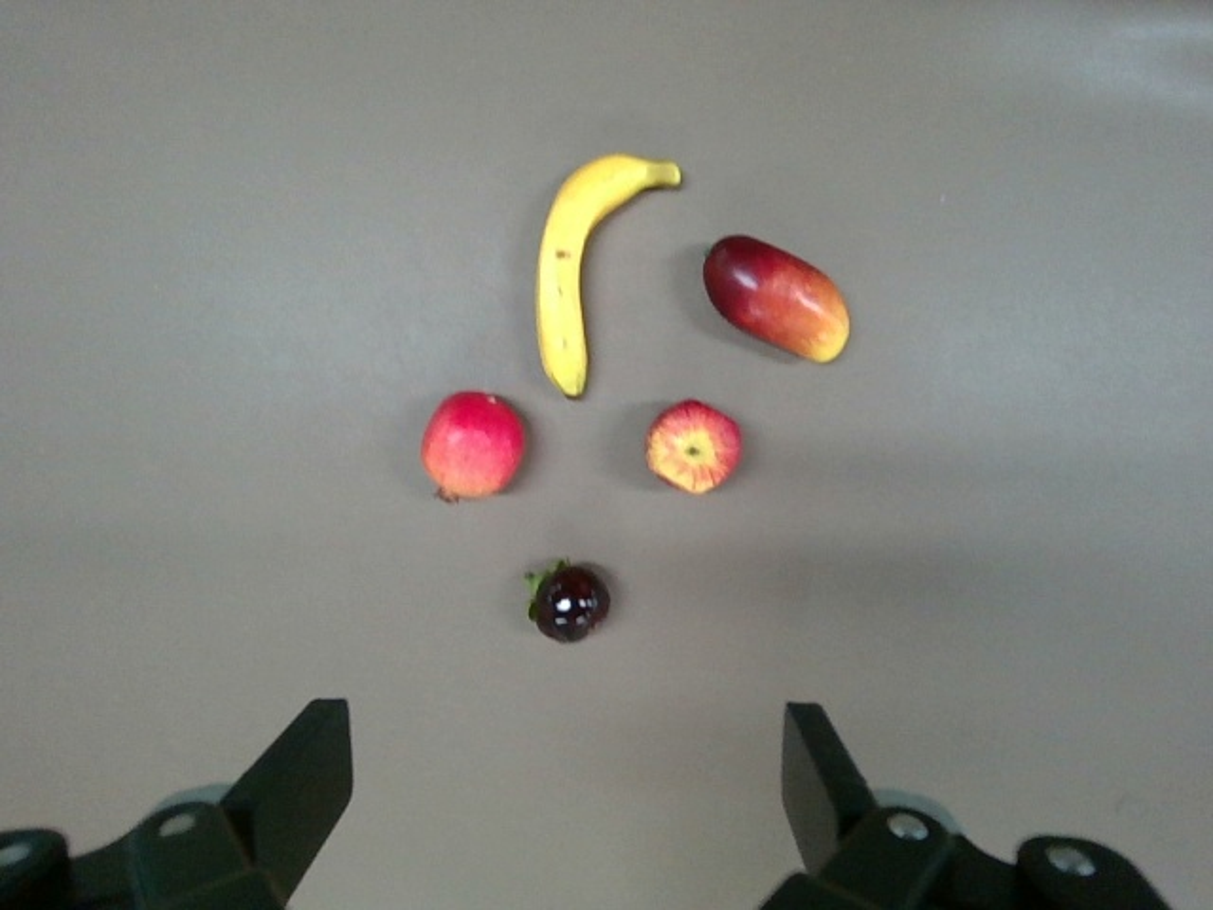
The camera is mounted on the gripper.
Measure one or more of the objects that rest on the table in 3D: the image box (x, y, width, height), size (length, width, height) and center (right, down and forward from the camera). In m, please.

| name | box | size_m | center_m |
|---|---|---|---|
| yellow banana | [536, 154, 144, 244] | [0.186, 0.076, 0.039] | [-0.015, -0.144, 0.561] |

